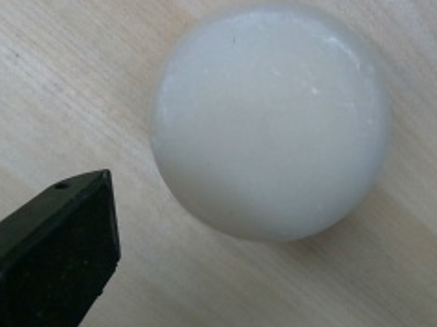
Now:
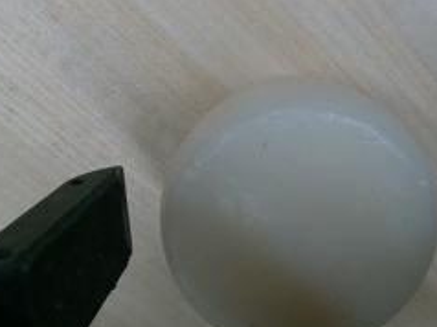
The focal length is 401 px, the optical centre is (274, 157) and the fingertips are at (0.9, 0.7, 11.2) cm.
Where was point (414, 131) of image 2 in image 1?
[371, 57]
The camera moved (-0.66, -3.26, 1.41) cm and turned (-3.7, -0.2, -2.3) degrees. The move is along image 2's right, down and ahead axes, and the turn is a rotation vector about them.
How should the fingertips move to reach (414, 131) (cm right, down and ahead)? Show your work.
Same point in image 1: (371, 57)
Lens distortion: small
Corrected for the turn = (371, 57) rotated by (3.7, 0.2, 2.3) degrees = (379, 33)
Shift in y = 33 - 131 = -98 px
Pixels from centre = 33 - 157 = -124 px
Depth = (focal length · move down - pixels from centre · move ahead) / shift = (401 · (-3.26) - (-124) · 1.41) / (-98) = (-1307.26 - (-174.84)) / (-98) = -1132.42 / (-98) = 11.6 cm
Right of the camera = (x - centre x) · depth / focal length = (414 - 274) · 11.6 / 401 = 4.0 cm
Down from the camera = (y - centre y) · depth / focal length = (131 - 157) · 11.6 / 401 = -0.8 cm
Offset = (right, down, depth) - fingertips = (4.0, -0.8, 11.6) - (0.9, 0.7, 11.2) = (3.1, -1.5, 0.4) cm
Between the fingers? maybe
